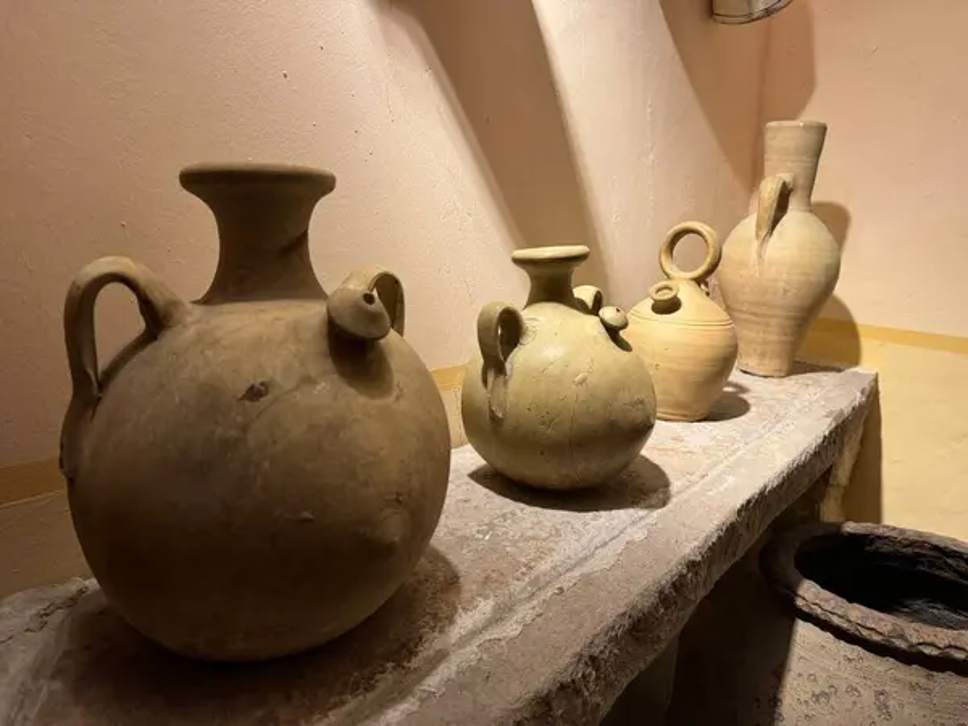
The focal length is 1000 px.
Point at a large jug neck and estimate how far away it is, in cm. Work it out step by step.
Position in the image: (260, 229)
Endpoints: (249, 165), (273, 299)
Apparent size = √((273 - 249)² + (299 - 165)²) = 136 px
Real size ≈ 10.4 cm
Depth = focal length · real size / apparent size = 1000 · 10.4 / 136 = 76.5 cm
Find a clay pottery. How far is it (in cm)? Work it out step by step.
Position in the image: (250, 436)
Endpoints: (246, 659), (255, 165)
Apparent size = √((255 - 246)² + (659 - 165)²) = 494 px
Real size ≈ 34.8 cm
Depth = focal length · real size / apparent size = 1000 · 34.8 / 494 = 70.4 cm
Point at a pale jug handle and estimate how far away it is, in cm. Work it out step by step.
Position in the image: (86, 341)
Endpoints: (62, 470), (137, 263)
Apparent size = √((137 - 62)² + (470 - 263)²) = 220 px
Real size ≈ 15.8 cm
Depth = focal length · real size / apparent size = 1000 · 15.8 / 220 = 71.8 cm
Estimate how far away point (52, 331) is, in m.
0.868
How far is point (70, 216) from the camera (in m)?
0.864
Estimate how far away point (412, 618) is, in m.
0.816
